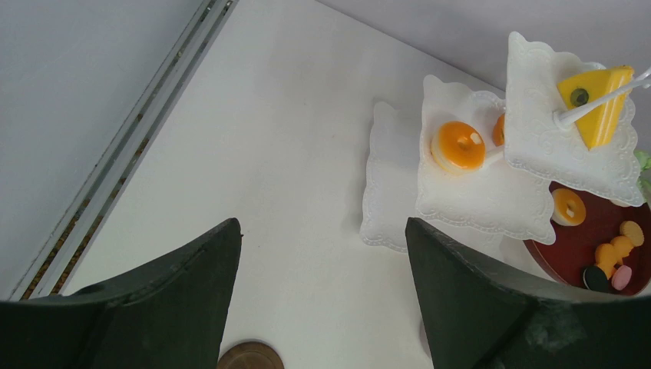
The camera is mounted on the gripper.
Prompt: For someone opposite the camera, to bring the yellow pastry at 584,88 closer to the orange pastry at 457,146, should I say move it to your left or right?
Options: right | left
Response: right

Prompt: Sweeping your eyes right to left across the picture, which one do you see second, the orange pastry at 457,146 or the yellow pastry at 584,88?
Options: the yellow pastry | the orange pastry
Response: the orange pastry

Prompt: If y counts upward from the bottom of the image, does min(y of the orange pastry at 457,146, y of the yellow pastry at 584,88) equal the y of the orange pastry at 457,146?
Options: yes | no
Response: yes

